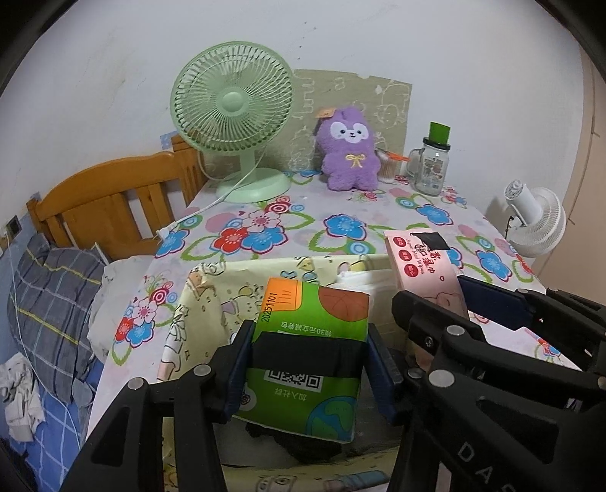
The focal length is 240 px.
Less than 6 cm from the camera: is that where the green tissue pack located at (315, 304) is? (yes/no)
No.
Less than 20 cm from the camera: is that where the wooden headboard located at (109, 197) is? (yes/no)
No.
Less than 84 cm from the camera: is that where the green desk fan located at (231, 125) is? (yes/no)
Yes.
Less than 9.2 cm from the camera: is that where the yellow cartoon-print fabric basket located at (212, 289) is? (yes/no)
No.
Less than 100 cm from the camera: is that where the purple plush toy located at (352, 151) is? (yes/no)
Yes.
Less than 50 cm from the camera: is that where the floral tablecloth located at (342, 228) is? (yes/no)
Yes.
